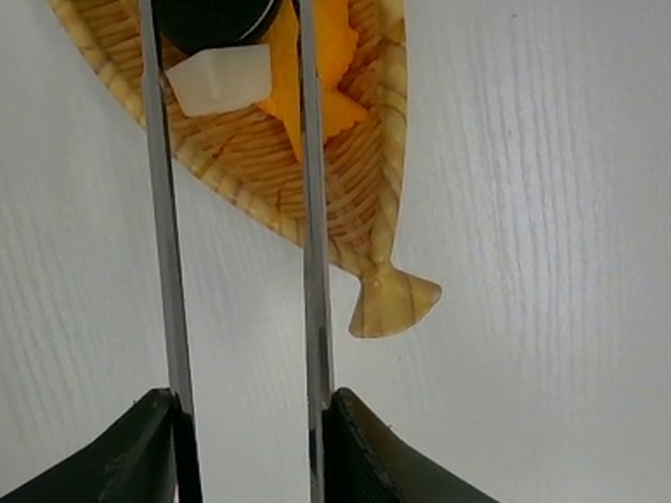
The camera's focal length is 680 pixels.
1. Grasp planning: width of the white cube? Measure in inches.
0.8 in
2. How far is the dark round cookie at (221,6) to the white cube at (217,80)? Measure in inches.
0.9 in
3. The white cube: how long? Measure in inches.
1.3 in
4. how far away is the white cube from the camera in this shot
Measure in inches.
8.3 in
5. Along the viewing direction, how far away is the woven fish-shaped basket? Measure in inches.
9.0 in
